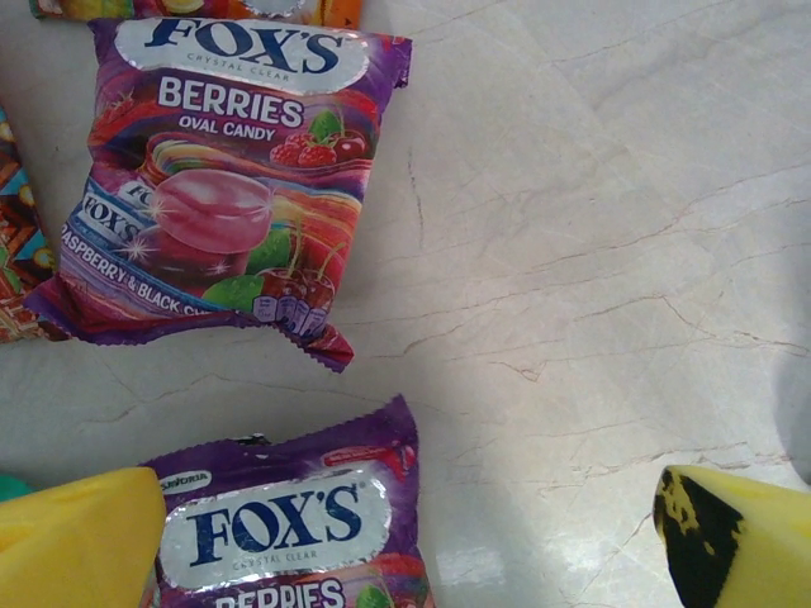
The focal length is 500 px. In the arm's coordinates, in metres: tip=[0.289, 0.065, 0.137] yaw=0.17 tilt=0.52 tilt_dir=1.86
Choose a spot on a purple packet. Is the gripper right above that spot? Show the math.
Purple packet: at (222, 190)
Where the gripper would land: (426, 403)
Offset right in the picture ≈ -0.071 m
Offset up in the picture ≈ 0.083 m
Picture right, in the arm's axes = (cos(yaw), sin(yaw)) = (cos(0.17), sin(0.17)) = (0.986, 0.169)
Picture up, in the arm's axes = (-sin(yaw), cos(yaw)) = (-0.169, 0.986)
Move = offset right × picture right + offset up × picture up = -0.071 × (0.986, 0.169) + 0.083 × (-0.169, 0.986) = (-0.084, 0.070) m
New position = tip + move = (0.289, 0.065) + (-0.084, 0.070) = (0.205, 0.135) m
Distance to move = √((-0.084)² + 0.070²) = 0.109 m
Lined up (within 0.02 m)? 0.109 ≥ 0.02, so no
